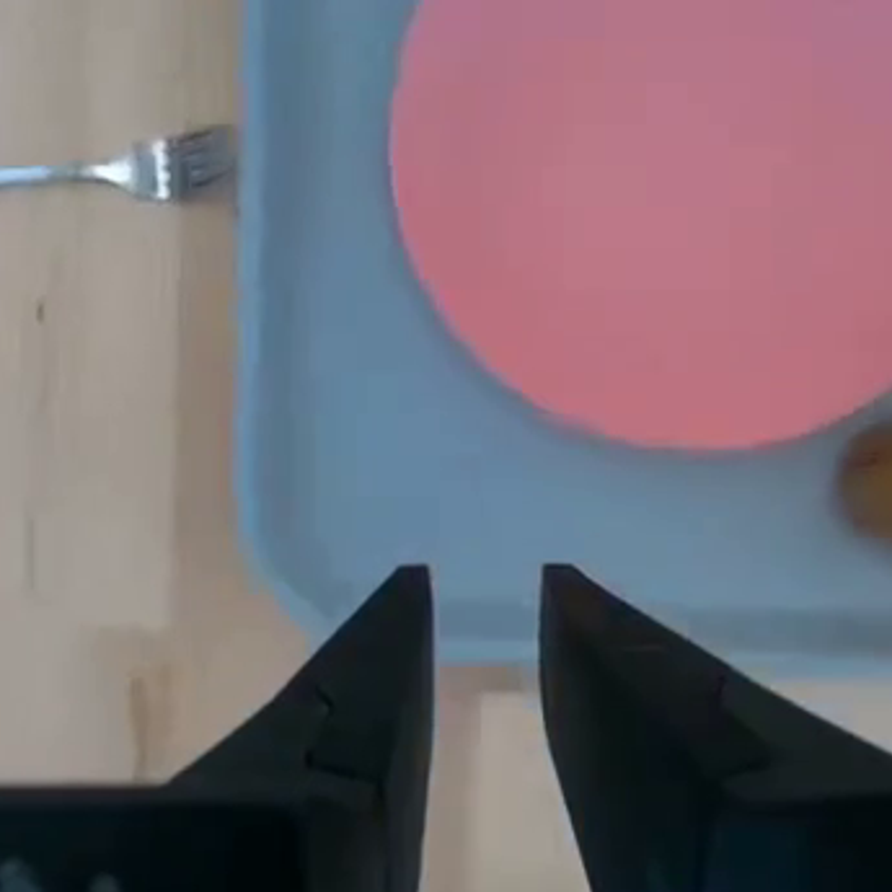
tool tip to the fork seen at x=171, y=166 along axis: 288 millimetres.
the fork horizontal side vs hand: Left.
the fork up/down from approach axis (gripper frame): 51 millimetres up.
